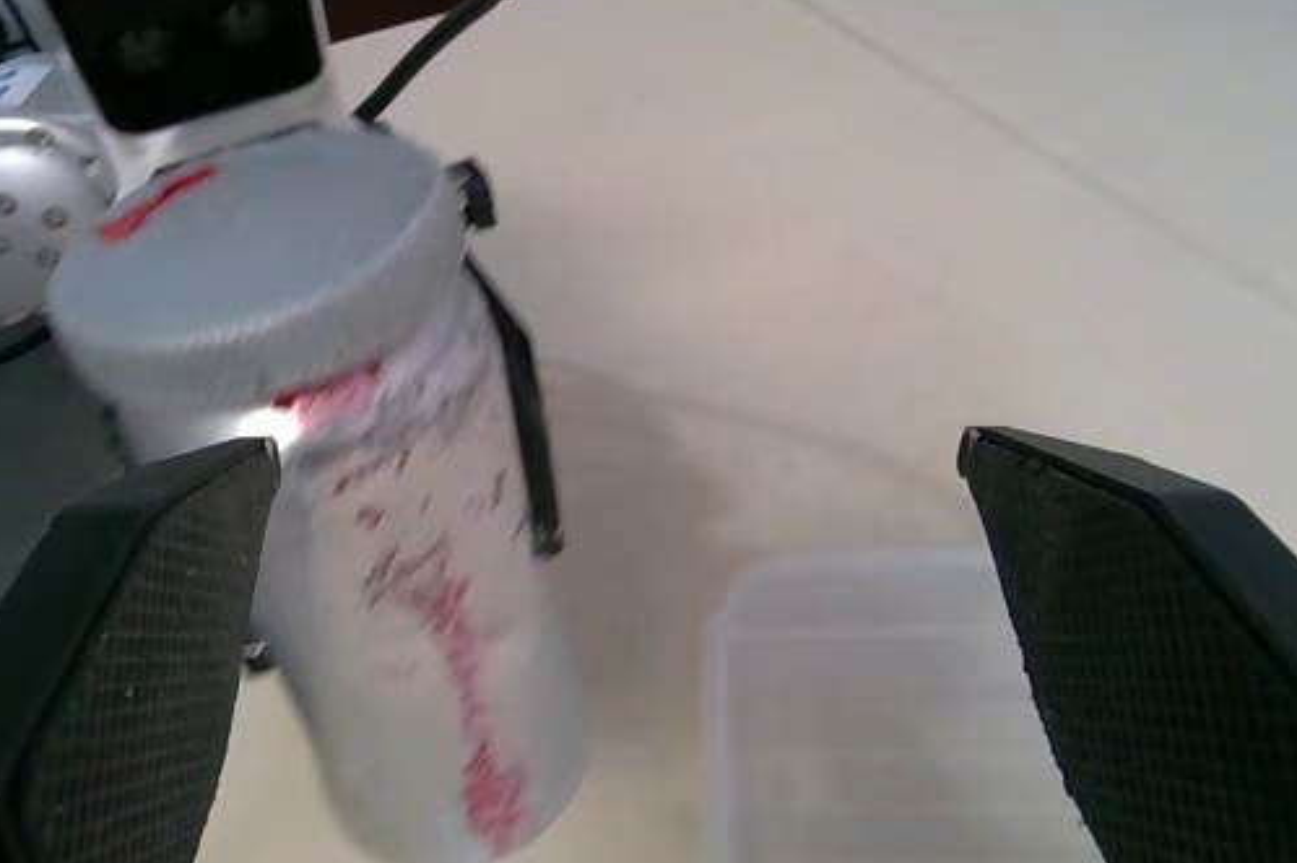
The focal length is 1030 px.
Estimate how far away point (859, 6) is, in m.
0.595
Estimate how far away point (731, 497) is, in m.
0.318
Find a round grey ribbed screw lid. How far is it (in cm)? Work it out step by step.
Pixel: (159, 313)
Endpoints: (60, 342), (457, 201)
Size in pixels = sqrt((457 - 60)^2 + (342 - 201)^2) = 421 px
True size ≈ 5.1 cm
Distance from the camera = focal length * true size / size in pixels = 1030 * 5.1 / 421 = 12.5 cm
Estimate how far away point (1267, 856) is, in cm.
6.2
